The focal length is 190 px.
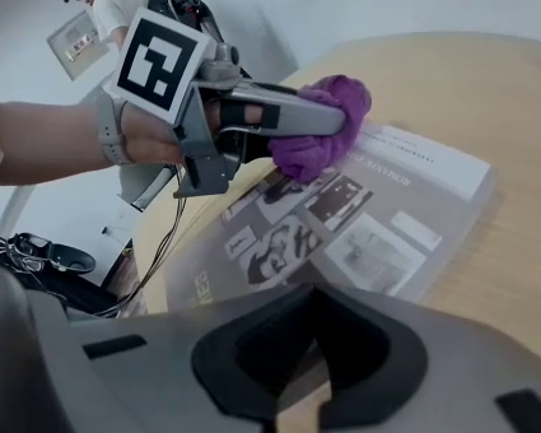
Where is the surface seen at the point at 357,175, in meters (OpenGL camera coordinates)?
(0.069, 0.033, -0.141)

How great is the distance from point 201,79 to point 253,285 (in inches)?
5.81

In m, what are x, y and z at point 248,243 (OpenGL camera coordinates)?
(-0.018, -0.023, -0.162)

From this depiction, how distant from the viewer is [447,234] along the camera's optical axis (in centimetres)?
8.3

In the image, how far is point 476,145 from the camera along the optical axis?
119 millimetres

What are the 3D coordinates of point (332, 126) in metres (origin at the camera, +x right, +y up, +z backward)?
(0.051, 0.075, -0.144)

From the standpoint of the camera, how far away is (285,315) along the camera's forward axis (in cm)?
8.3

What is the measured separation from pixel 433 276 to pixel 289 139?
14.5 centimetres

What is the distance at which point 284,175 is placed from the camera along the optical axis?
0.186m

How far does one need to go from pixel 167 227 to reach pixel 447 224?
1.227ft

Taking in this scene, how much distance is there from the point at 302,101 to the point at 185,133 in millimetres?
93

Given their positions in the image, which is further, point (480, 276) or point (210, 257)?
point (210, 257)

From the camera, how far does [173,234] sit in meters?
0.302

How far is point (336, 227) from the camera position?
12.7 cm

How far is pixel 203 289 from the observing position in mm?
162

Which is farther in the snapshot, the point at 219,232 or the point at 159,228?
the point at 159,228

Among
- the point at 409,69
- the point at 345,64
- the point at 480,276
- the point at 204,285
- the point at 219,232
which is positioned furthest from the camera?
the point at 345,64

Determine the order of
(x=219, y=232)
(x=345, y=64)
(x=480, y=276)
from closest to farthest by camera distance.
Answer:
(x=480, y=276)
(x=219, y=232)
(x=345, y=64)

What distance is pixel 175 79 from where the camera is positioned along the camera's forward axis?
0.347 ft

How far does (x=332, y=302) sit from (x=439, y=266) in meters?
0.062

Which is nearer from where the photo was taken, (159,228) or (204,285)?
(204,285)

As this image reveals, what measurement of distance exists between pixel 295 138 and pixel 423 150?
0.356 feet

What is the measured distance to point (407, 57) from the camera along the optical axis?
0.278 metres
